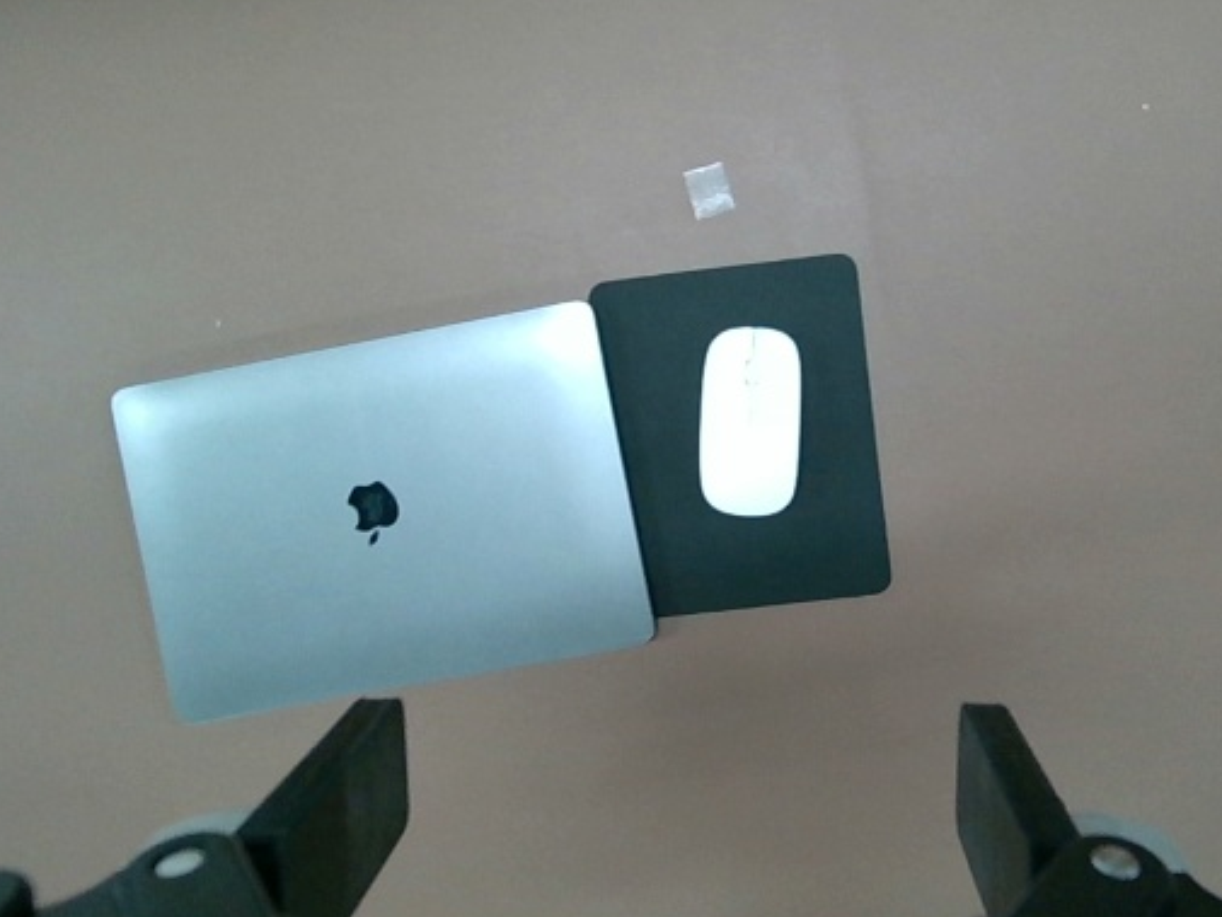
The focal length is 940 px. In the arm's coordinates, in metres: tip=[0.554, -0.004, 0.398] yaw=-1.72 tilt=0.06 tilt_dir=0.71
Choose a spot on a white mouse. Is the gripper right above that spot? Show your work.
White mouse: at (748, 422)
Where the gripper would land: (755, 441)
Error right in the picture ≈ -0.004 m
Error up in the picture ≈ 0.011 m
Picture right, in the arm's axes = (cos(yaw), sin(yaw)) = (cos(-1.72), sin(-1.72)) = (-0.149, -0.989)
Picture up, in the arm's axes = (-sin(yaw), cos(yaw)) = (0.989, -0.149)
Move = error right × picture right + error up × picture up = -0.004 × (-0.149, -0.989) + 0.011 × (0.989, -0.149) = (0.011, 0.002) m
Goal = tip + move = (0.554, -0.004) + (0.011, 0.002) = (0.565, -0.002) m
Length of the move = √(0.011² + 0.002²) = 0.011 m
Lined up (within 0.02 m)? 0.011 < 0.02, so yes
